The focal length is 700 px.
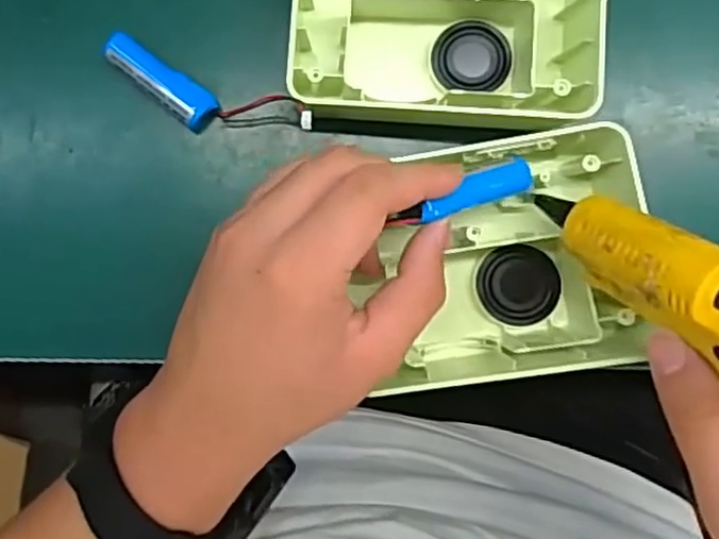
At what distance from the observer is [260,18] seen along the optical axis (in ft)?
1.20

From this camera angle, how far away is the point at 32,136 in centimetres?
36.0

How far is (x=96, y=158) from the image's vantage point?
0.36 metres

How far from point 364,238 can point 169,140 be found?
154mm

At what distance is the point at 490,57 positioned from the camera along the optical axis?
0.37m

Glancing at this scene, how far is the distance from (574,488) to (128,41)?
36.8cm

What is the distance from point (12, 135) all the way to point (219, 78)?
0.400ft

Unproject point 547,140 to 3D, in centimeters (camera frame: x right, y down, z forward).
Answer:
(8.2, -6.1, 33.8)

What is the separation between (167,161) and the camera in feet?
1.21

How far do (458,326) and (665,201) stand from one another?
0.12 m

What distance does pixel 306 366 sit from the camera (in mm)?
283

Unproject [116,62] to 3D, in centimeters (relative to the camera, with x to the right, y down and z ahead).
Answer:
(-12.9, -11.0, 34.6)

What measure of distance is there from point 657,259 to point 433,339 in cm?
12.2

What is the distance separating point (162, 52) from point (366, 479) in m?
0.28

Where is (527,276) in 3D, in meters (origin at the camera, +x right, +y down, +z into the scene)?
(0.079, 0.000, 0.375)

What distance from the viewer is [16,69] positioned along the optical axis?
35.0 cm

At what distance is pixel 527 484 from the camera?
0.47 meters

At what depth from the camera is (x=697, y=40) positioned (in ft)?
1.25
